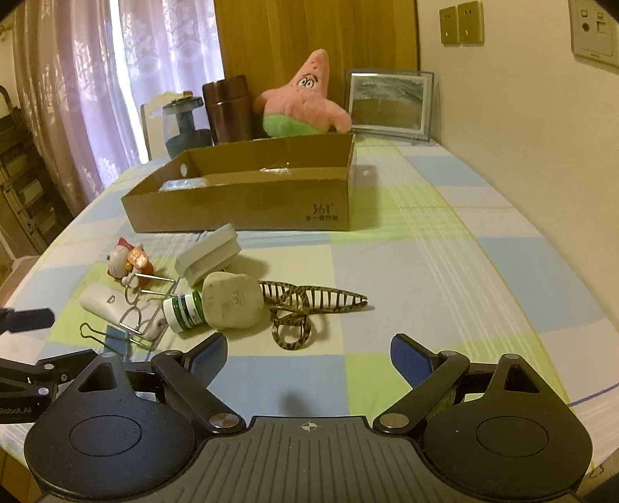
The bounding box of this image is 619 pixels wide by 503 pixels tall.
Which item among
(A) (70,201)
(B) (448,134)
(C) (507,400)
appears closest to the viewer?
(C) (507,400)

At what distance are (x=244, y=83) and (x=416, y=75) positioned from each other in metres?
0.393

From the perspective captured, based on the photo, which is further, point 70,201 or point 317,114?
point 70,201

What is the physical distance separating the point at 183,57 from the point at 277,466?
172.0 centimetres

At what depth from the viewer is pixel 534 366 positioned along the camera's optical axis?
16.8 cm

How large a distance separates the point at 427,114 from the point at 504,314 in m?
0.511

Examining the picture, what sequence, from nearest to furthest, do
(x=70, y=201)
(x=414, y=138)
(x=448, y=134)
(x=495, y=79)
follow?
(x=495, y=79) → (x=448, y=134) → (x=414, y=138) → (x=70, y=201)

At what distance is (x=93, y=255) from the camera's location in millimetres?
360

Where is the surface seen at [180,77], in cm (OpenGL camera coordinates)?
(-69.4, 101.8, -119.4)

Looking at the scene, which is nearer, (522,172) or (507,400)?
(507,400)

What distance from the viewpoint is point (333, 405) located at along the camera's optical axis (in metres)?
0.177

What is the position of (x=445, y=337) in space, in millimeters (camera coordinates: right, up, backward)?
(108, -56, -206)

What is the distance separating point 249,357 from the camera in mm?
214

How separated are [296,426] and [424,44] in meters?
0.795

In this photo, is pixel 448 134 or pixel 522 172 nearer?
pixel 522 172

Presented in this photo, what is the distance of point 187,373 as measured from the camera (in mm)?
75

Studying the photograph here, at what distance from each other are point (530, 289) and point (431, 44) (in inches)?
23.72

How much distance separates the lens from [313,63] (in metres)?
0.542

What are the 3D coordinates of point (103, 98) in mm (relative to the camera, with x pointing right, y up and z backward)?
(-1231, 1010, -1179)

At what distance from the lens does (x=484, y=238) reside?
0.979 ft

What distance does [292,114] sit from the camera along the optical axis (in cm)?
55.1

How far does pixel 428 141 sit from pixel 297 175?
323 millimetres

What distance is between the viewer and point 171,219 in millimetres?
366
